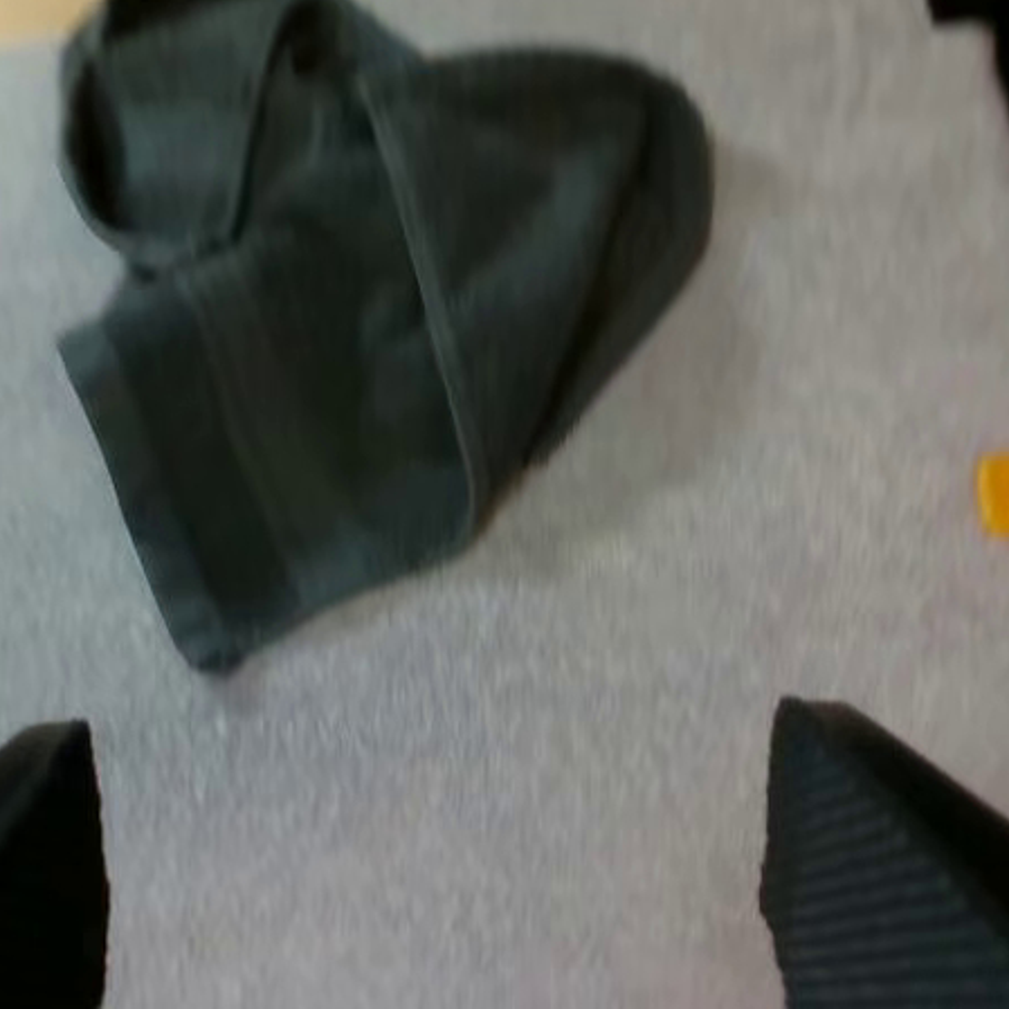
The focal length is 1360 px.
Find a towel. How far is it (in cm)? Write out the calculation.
Position in the image: (396, 255)
Endpoints: (64, 357), (694, 112)
Apparent size = √((694 − 64)² + (357 − 112)²) = 676 px
True size ≈ 26.3 cm
Distance = focal length × true size ÷ apparent size = 1360 × 26.3 ÷ 676 = 52.9 cm
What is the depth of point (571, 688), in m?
0.447
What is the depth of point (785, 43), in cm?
57.3
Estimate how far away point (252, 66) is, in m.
0.526
